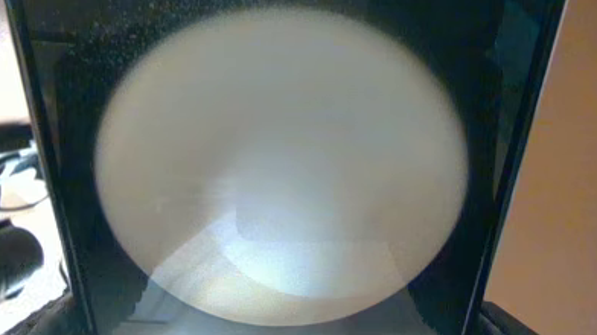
Question: Work out whether the point at <9, 245> or the point at <180, 253> is the more distant one.
A. the point at <180, 253>
B. the point at <9, 245>
Answer: B

Question: What is the distance between the camera and the point at <163, 294>?
A. 5 centimetres
B. 9 centimetres
Answer: B

Question: Depth estimate for the phone at <285, 149>, please.
A. 12 centimetres
B. 7 centimetres
Answer: B

Question: How far back from the lens is the point at <542, 297>?
A. 19 centimetres
B. 40 centimetres
C. 85 centimetres
D. 9 centimetres
Answer: C

